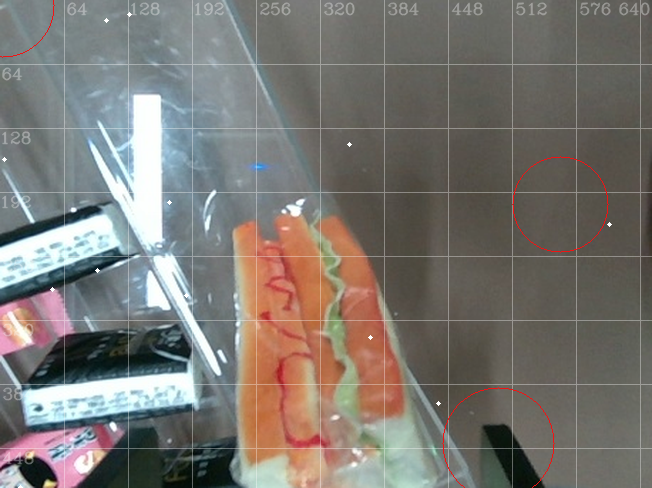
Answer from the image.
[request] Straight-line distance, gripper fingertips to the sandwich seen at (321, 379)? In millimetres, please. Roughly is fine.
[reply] 15 mm
